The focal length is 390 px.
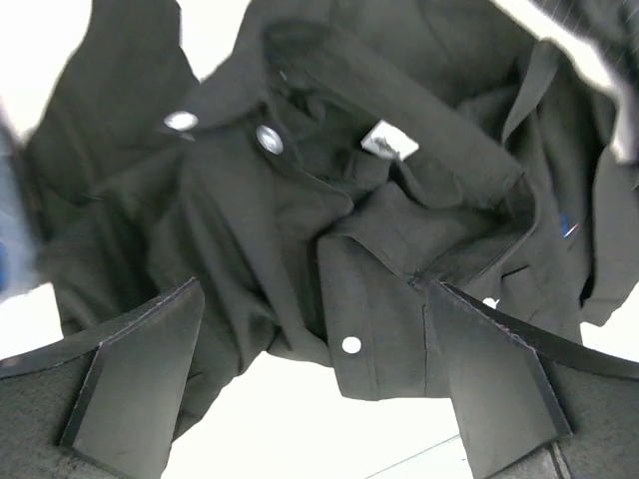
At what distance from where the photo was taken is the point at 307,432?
306 millimetres

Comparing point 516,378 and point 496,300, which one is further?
point 496,300

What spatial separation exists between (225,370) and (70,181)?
0.173m

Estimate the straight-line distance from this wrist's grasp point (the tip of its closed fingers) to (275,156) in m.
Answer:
0.077

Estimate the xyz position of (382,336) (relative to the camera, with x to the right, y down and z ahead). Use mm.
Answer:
(40, 61, 253)

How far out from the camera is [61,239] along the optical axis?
21.7 cm

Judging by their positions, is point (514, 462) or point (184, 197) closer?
point (514, 462)

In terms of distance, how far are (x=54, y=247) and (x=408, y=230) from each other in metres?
0.207

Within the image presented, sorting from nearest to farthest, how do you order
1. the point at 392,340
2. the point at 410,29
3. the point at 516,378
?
the point at 516,378 → the point at 392,340 → the point at 410,29

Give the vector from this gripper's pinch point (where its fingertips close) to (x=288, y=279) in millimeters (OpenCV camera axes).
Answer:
(-17, 2, 78)

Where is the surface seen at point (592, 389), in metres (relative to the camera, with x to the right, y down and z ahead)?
(0.042, 0.023, 0.060)

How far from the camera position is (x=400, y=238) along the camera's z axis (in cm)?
24.6

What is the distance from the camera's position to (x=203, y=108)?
18.2cm

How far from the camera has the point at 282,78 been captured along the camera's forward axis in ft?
0.785

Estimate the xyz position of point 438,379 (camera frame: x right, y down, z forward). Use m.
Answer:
(0.080, 0.093, 0.263)

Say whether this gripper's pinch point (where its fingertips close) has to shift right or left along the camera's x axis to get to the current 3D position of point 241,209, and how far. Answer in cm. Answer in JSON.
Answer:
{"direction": "left", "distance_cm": 4.1}

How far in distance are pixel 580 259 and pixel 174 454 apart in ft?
1.110

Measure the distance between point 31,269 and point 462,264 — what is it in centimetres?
25.0

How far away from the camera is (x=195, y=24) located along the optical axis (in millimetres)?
300

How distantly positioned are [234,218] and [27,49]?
216mm

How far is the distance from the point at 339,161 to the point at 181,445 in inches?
9.38

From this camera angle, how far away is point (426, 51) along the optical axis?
325 mm

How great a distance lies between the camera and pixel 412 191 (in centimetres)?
27.9

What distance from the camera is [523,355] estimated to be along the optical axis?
0.266ft

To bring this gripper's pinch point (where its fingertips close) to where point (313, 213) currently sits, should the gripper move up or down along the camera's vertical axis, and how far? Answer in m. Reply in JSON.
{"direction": "up", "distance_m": 0.037}

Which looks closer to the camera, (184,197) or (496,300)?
(184,197)

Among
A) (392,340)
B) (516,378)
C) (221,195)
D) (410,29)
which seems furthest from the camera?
(410,29)
